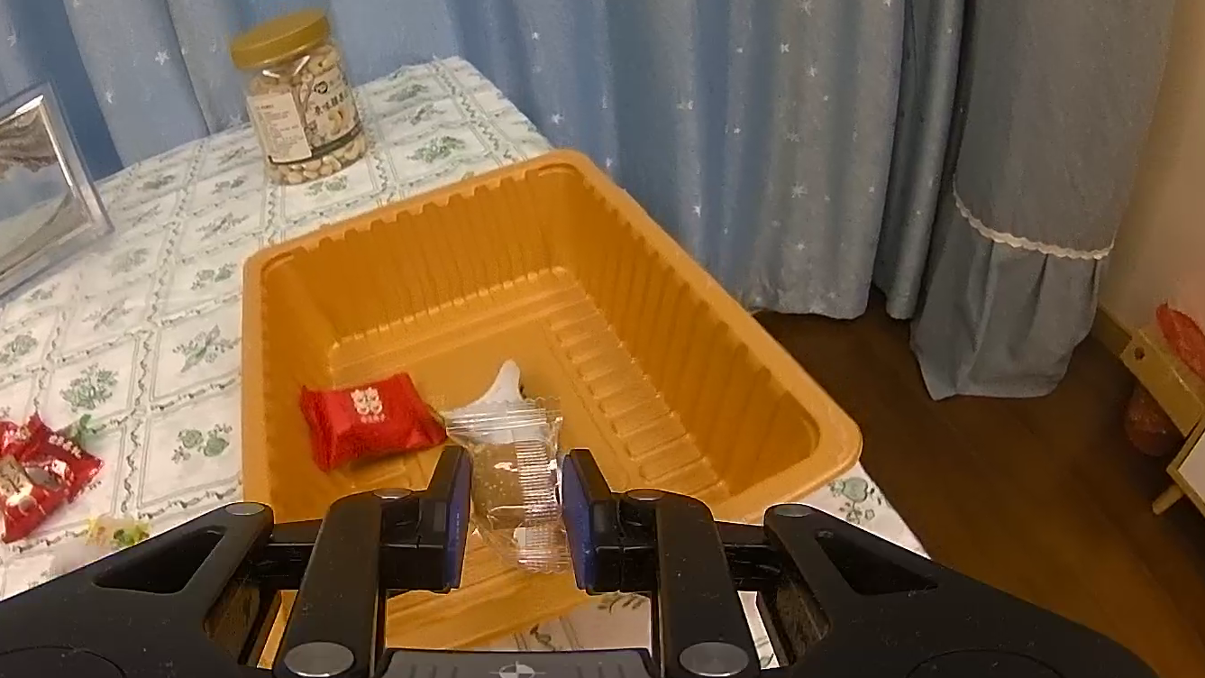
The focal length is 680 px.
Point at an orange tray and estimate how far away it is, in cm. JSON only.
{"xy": [534, 263], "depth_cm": 41.8}
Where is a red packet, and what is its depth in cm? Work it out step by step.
Pixel: (374, 418)
Edge pixels: (365, 384), (381, 455)
Apparent size = sqrt((381 - 365)^2 + (455 - 384)^2) = 73 px
Actual size ≈ 3.5 cm
Depth = focal length * actual size / apparent size = 680 * 3.5 / 73 = 32.6 cm
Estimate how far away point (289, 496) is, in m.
0.252
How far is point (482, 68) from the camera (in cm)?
89.0
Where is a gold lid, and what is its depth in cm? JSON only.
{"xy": [284, 35], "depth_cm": 51.8}
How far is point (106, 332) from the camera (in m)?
0.455
